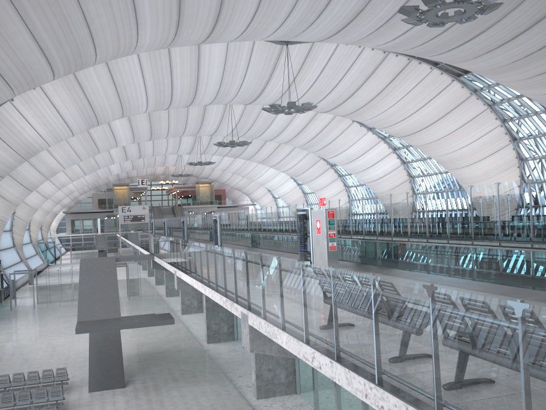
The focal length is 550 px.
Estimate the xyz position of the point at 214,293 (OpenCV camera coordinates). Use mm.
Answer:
(-1380, 2085, 12845)

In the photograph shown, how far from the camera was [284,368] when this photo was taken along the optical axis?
20511 mm

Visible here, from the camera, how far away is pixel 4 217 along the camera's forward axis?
57.6 meters

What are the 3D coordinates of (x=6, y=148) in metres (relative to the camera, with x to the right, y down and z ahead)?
(-19.01, -4.02, 38.99)

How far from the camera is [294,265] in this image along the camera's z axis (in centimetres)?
734

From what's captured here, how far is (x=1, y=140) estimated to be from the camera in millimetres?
38105

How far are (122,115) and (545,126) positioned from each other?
34597mm

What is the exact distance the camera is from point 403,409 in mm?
4783

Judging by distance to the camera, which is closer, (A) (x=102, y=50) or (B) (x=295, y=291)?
(B) (x=295, y=291)

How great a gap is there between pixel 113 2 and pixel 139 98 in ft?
64.3

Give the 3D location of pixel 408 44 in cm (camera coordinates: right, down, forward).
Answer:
(816, -971, 3326)

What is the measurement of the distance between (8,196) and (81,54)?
36.5 meters

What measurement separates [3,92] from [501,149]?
136 feet

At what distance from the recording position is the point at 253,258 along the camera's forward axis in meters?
9.30

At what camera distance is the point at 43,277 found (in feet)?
149

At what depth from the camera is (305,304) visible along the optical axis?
22.9 ft

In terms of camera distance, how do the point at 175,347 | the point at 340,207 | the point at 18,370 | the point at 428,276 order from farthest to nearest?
the point at 175,347
the point at 18,370
the point at 340,207
the point at 428,276

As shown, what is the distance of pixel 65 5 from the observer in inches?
861

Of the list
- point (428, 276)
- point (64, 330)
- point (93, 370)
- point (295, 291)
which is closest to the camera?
point (295, 291)

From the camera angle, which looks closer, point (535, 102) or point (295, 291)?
point (295, 291)

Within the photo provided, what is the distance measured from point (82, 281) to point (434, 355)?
74.0 feet

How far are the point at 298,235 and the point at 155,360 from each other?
1286 cm

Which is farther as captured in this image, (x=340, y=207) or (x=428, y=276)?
(x=340, y=207)
